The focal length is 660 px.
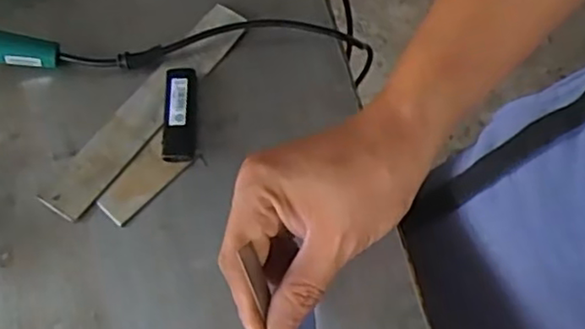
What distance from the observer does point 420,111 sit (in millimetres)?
337

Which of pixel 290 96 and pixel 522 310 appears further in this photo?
pixel 290 96

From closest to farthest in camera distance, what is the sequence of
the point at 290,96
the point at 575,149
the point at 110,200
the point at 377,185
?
the point at 377,185, the point at 575,149, the point at 110,200, the point at 290,96

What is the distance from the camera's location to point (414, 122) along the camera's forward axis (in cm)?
33.6

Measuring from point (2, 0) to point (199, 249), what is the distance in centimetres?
29.2

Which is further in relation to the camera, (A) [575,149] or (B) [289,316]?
(A) [575,149]

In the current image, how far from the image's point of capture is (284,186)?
0.327 meters

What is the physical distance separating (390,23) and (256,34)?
3.334 ft

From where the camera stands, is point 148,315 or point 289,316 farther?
point 148,315

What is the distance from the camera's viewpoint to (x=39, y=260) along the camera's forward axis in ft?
1.535

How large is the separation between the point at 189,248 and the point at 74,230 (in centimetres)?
8.6

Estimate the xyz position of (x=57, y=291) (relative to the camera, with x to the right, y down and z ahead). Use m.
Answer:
(-0.164, 0.088, 0.458)

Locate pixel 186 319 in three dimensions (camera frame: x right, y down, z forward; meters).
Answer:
(-0.073, 0.106, 0.449)

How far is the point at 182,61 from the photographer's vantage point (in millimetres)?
542

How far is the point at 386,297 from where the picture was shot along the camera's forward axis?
17.83 inches

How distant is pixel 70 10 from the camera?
1.854 ft

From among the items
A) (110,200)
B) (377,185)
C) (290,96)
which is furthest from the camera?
(290,96)

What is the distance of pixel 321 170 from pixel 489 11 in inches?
4.82

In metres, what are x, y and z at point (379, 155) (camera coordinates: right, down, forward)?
(0.043, -0.005, 0.330)

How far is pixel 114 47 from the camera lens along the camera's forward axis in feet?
1.800

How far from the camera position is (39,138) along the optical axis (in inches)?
20.20

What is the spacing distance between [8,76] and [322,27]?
0.859 ft

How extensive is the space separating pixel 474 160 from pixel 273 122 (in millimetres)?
158
